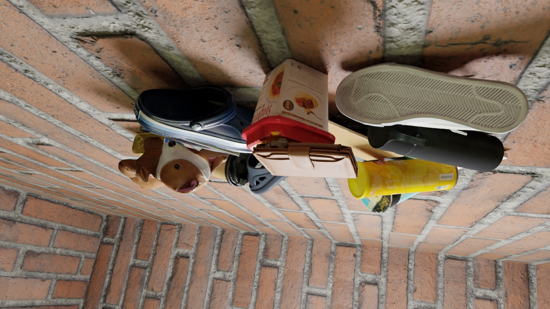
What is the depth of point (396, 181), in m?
0.74
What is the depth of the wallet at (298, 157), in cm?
55.1
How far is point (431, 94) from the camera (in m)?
0.50
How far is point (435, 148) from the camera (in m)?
0.62
